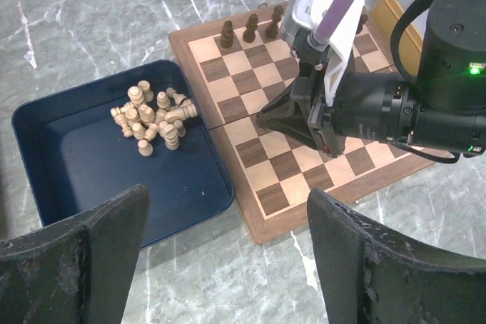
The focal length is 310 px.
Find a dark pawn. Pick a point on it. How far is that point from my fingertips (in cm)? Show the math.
Where the fingertips would meet: at (226, 190), depth ≈ 14.9 cm
Dark pawn: at (252, 23), depth ≈ 38.2 cm
Ahead = object depth - fingertip depth = 38.2 - 14.9 = 23.3 cm
Right of the fingertips ≈ 2.2 cm
Down from the fingertips ≈ -18.0 cm
Total distance = sqrt(ahead^2 + right^2 + down^2) = sqrt(23.3^2 + 2.2^2 + (-18.0)^2) = 29.5 cm
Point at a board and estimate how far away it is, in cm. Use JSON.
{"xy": [239, 76], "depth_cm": 39.3}
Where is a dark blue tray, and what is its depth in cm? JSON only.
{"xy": [85, 163], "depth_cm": 36.3}
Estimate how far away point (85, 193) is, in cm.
35.3
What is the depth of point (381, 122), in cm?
23.9
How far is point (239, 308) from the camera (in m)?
0.342
